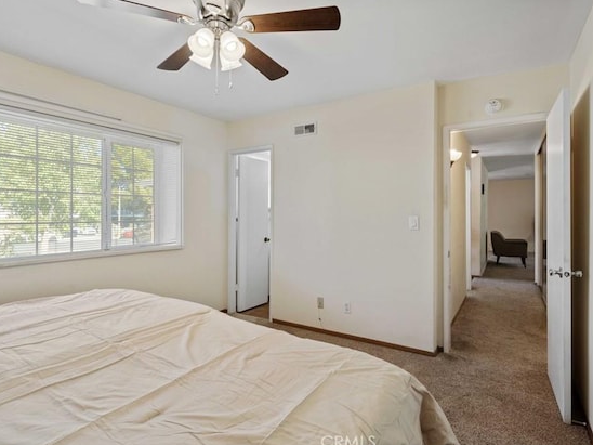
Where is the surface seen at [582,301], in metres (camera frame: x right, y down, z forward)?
(1.82, 0.50, 2.09)

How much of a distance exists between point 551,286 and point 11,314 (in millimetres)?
3514

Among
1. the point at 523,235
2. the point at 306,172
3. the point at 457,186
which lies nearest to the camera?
the point at 306,172

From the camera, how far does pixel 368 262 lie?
125 inches

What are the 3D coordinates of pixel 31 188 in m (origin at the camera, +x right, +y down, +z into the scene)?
(-2.07, -0.26, 2.44)

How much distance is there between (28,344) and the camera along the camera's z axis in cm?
140

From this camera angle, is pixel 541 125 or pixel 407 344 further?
pixel 541 125

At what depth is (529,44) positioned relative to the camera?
223 cm

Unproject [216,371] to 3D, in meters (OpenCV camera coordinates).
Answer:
(-0.30, 0.56, 1.20)

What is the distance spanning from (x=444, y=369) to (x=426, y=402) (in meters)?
1.56

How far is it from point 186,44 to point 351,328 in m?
2.82

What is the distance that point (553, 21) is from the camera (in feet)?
6.44

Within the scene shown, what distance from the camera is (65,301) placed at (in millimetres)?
2051

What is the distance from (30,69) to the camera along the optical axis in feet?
7.86

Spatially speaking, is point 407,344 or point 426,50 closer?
point 426,50

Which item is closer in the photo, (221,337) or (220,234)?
(221,337)

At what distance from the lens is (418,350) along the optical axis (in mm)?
2921

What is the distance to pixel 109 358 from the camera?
4.25 ft

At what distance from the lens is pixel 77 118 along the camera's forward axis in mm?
2646

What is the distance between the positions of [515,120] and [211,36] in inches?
98.6

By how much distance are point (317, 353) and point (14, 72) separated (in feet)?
9.57

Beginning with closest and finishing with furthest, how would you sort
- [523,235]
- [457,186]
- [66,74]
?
[66,74]
[457,186]
[523,235]

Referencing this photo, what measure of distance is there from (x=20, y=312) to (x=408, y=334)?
2921 mm
